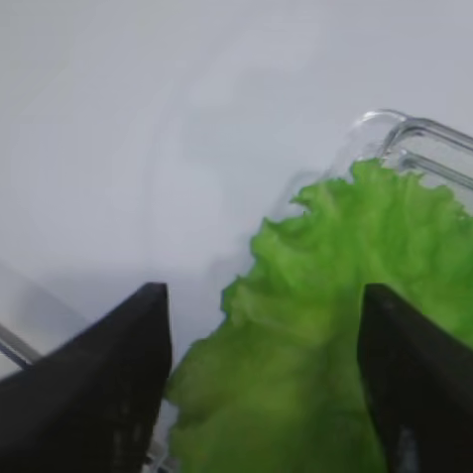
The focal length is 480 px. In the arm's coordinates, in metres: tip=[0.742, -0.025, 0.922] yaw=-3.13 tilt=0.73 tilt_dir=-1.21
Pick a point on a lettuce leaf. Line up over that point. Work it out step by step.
Lettuce leaf: pixel (267, 393)
Going straight down, the gripper lands at: (264, 319)
Gap right in the image ≈ 0.000 m
Gap up in the image ≈ -0.017 m
Image right, in the arm's axes = (cos(yaw), sin(yaw)) = (cos(-3.13), sin(-3.13)) = (-1.000, -0.012)
Image up, in the arm's axes = (-sin(yaw), cos(yaw)) = (0.012, -1.000)
Move = gap right × image right + gap up × image up = 0.000 × (-1.000, -0.012) + (-0.017) × (0.012, -1.000) = (0.000, 0.017) m
Goal = tip + move = (0.742, -0.025) + (0.000, 0.017) = (0.742, -0.008) m
Length of the move = √(0.000² + 0.017²) = 0.017 m
Lined up before the move (within 0.02 m)? 0.017 < 0.02, so yes
